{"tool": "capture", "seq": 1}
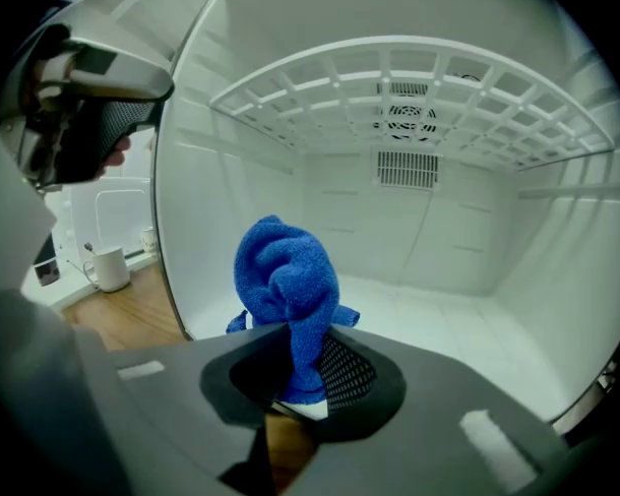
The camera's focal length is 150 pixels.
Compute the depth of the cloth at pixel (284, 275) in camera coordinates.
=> 0.087 m
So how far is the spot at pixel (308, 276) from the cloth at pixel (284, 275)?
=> 0.014 m
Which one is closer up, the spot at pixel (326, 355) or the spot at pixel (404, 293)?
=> The spot at pixel (326, 355)
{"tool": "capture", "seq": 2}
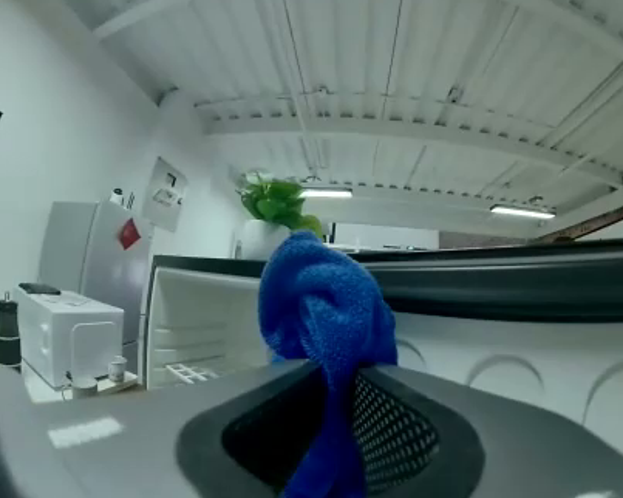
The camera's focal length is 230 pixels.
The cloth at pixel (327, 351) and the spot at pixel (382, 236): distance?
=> 3.950 m
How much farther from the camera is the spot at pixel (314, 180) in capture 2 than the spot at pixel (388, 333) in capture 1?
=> 3.636 m
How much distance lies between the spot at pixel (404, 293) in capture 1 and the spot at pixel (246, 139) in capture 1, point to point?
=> 0.283 m
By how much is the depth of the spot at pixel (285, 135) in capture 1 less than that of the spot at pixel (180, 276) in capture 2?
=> 0.216 m
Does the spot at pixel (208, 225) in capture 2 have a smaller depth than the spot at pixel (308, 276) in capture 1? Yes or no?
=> No
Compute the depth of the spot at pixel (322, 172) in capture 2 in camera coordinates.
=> 3.510 m
